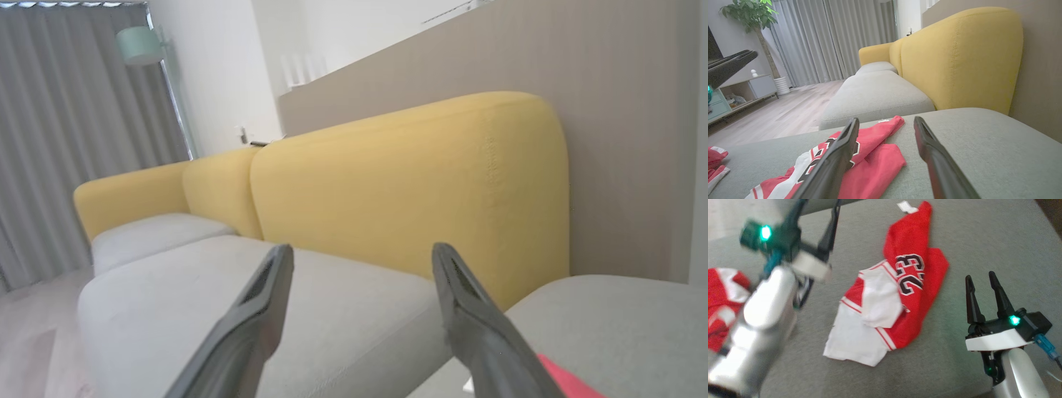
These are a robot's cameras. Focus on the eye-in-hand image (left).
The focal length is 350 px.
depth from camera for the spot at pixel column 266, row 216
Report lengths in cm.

140.7 cm

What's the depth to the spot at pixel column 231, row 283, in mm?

774 mm

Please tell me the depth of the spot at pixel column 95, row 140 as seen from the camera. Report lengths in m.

2.831 m

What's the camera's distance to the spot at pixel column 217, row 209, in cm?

185.2 cm

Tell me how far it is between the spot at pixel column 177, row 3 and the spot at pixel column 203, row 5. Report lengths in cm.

50.1 cm

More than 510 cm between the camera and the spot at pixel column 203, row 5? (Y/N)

N

